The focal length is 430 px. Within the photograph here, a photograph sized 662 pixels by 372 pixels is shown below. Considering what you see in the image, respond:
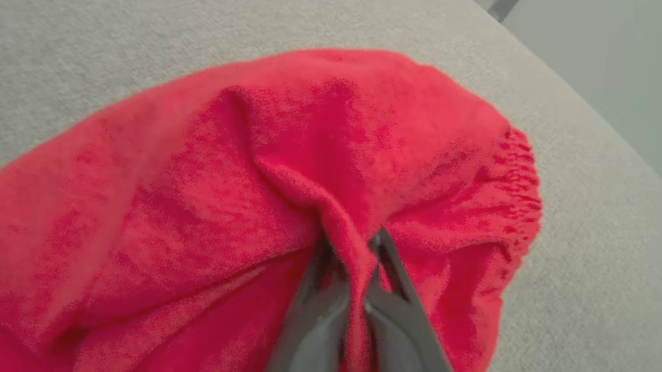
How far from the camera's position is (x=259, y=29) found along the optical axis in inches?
11.17

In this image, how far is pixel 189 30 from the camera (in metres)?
0.254

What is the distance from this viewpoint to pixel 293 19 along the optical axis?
30.8 cm

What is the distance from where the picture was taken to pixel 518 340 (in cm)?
20.7

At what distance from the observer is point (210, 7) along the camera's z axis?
275mm

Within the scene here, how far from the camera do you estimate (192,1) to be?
27.2 centimetres

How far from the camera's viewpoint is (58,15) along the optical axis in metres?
0.220
